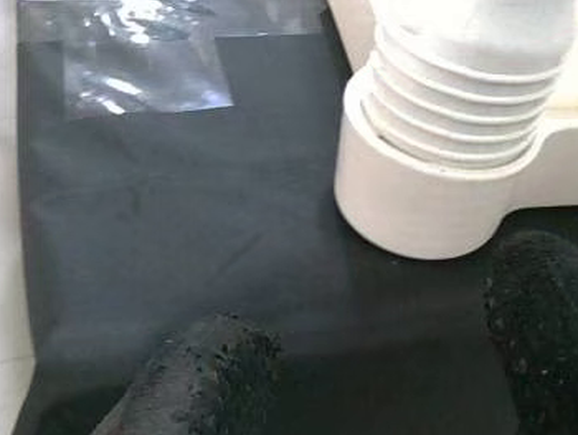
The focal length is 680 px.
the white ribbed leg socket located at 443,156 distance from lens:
17 centimetres
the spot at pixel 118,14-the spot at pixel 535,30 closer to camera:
The spot at pixel 535,30
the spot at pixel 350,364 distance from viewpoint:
17 centimetres
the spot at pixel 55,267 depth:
17 centimetres
